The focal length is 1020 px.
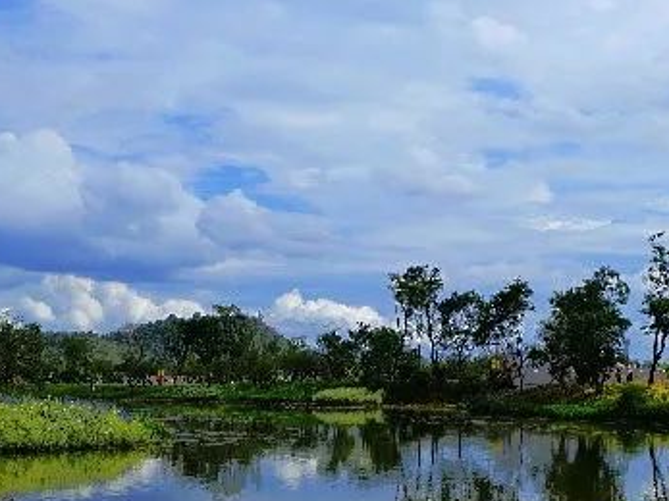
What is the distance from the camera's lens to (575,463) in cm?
4047

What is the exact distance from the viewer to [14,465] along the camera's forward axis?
117 ft

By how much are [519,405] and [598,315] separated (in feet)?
30.7

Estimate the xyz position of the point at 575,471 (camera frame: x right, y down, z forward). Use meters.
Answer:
(8.95, 8.23, 37.63)

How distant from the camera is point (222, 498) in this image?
98.0 feet

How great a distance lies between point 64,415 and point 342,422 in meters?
26.1

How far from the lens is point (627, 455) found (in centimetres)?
4380

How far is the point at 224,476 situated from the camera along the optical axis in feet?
115

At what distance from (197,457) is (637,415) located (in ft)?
120

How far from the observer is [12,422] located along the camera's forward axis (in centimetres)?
4059

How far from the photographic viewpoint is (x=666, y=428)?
60.6 m

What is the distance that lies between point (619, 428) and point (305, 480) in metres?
31.8

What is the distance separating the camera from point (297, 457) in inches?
1660

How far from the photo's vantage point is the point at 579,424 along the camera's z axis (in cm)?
6440

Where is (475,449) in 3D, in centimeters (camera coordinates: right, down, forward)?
(659, 938, 4742)

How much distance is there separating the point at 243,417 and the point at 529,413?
20657 mm

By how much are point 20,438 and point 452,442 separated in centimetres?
2211

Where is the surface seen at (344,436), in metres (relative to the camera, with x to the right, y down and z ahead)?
(0.52, 10.05, 54.45)
